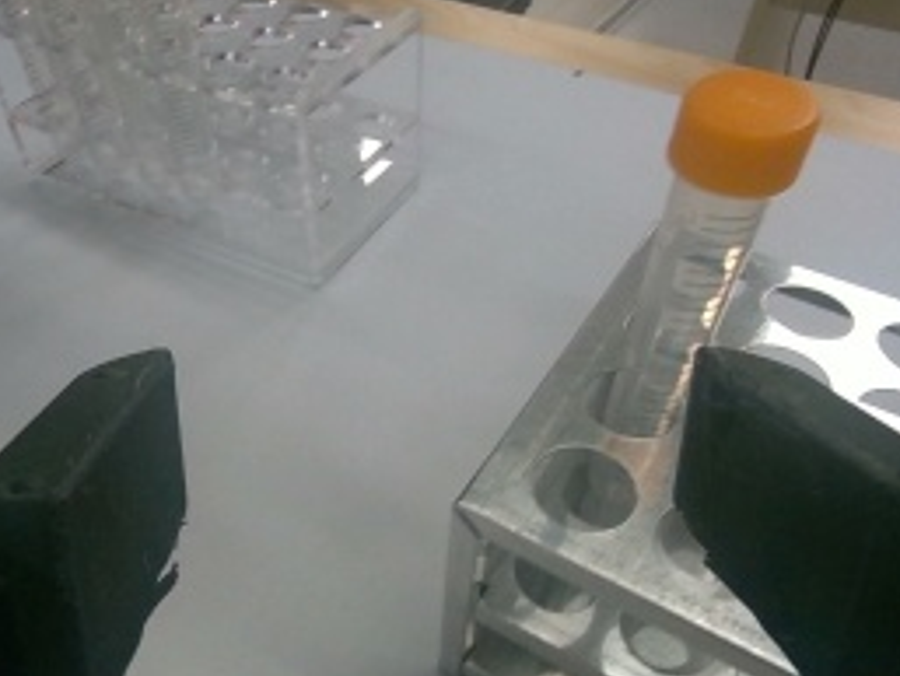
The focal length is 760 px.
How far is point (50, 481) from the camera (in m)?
0.070
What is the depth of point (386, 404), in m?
0.248
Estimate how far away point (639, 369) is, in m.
0.155
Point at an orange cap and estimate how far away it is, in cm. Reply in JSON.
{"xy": [747, 117], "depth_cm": 11.5}
